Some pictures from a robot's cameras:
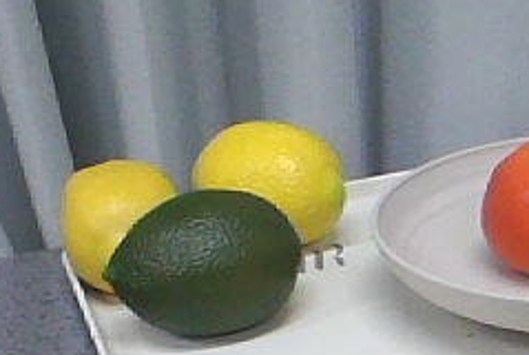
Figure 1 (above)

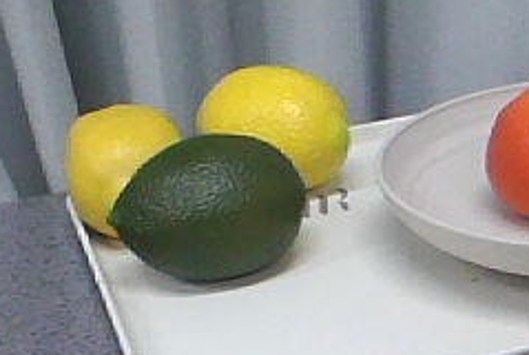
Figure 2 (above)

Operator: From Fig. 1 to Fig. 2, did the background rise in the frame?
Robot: Yes
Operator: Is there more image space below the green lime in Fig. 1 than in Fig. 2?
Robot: No
